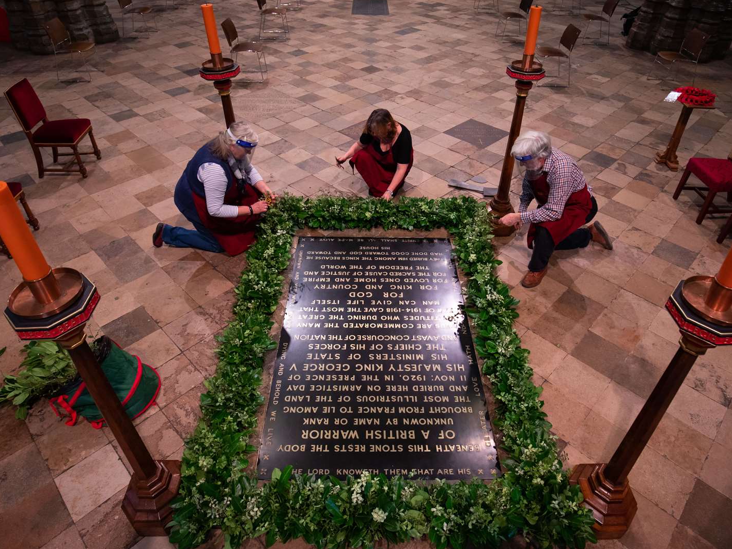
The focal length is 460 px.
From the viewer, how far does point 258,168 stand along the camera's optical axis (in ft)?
21.1

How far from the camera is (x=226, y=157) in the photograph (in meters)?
4.44

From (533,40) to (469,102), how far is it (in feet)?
14.0

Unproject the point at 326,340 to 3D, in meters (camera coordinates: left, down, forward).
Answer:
(0.34, 0.56, 3.95)

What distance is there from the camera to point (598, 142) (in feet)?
23.5

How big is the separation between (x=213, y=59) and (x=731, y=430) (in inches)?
211

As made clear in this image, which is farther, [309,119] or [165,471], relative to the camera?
[309,119]

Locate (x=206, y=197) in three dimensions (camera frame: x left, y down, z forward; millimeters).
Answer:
(1535, -746, 4500)

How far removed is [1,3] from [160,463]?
17.6 m

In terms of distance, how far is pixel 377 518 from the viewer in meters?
2.69

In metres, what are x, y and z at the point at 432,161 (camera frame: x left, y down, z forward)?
(-0.95, -1.61, 6.60)

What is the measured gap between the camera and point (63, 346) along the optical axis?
2138 mm

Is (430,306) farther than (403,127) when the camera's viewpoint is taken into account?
No

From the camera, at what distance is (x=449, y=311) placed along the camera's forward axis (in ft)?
13.7

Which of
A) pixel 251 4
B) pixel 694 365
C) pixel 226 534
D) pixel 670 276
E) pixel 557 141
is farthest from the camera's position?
pixel 251 4

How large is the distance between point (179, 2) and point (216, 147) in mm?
12714

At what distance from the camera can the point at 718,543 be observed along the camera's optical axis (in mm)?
2871

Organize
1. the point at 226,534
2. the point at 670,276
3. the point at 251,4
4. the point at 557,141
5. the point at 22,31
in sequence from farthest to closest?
the point at 251,4
the point at 22,31
the point at 557,141
the point at 670,276
the point at 226,534

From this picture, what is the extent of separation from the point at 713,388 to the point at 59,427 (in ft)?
17.0

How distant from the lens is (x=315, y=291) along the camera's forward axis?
14.5ft

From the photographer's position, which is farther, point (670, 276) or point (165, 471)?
point (670, 276)

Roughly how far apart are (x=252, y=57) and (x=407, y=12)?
18.5 feet

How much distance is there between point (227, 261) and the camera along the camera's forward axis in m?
4.99
